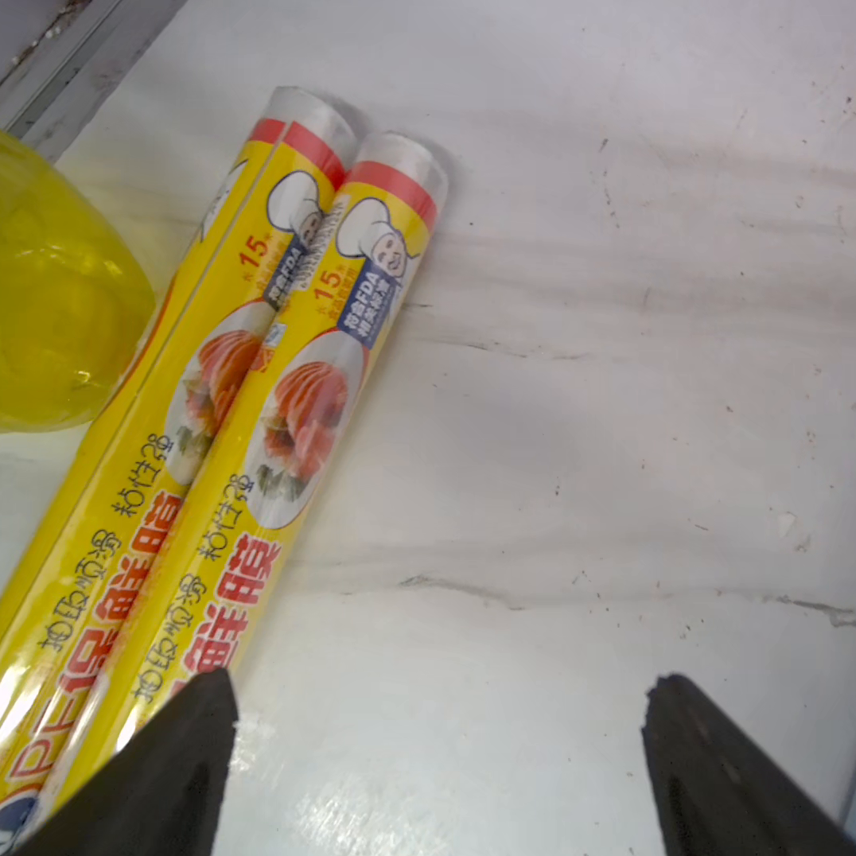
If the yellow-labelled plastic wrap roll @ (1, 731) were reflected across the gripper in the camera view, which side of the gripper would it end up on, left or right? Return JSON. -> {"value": "right"}
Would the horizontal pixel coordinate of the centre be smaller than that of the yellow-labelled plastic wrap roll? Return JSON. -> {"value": "no"}
